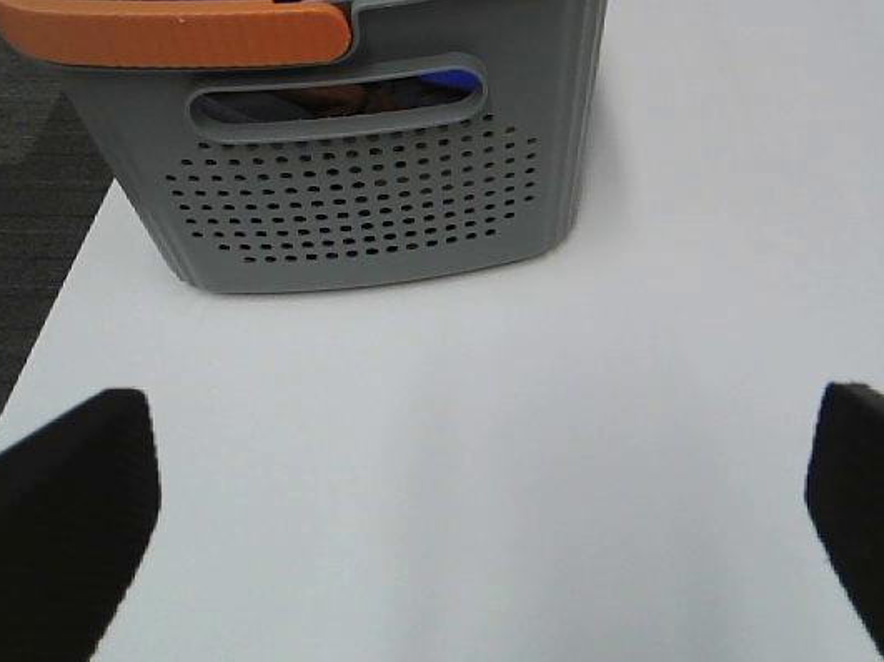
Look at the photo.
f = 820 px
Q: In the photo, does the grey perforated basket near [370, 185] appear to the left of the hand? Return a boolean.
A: True
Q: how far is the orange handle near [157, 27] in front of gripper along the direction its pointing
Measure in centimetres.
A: 19.9 cm
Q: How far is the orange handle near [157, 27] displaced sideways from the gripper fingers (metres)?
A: Left by 0.113 m
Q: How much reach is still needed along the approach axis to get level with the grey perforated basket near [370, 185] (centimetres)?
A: 26.0 cm
